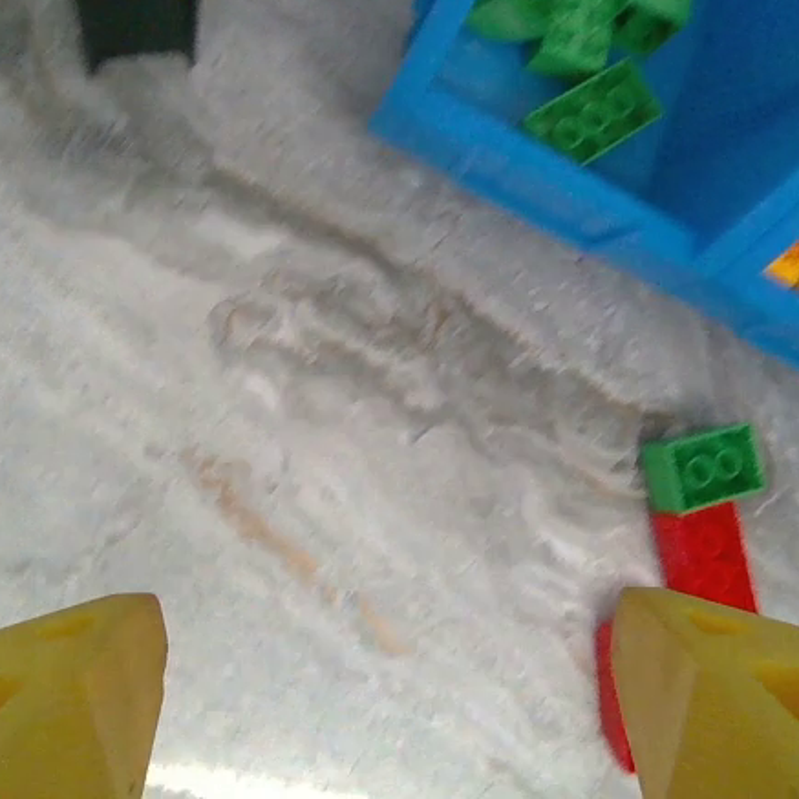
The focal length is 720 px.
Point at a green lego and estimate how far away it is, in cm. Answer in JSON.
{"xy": [703, 465], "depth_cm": 32.5}
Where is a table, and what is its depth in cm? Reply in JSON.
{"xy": [386, 639], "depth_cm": 29.7}
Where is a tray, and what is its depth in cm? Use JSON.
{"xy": [551, 178], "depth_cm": 27.8}
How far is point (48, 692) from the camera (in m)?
0.066
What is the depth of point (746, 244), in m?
0.278
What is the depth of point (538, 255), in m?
0.335
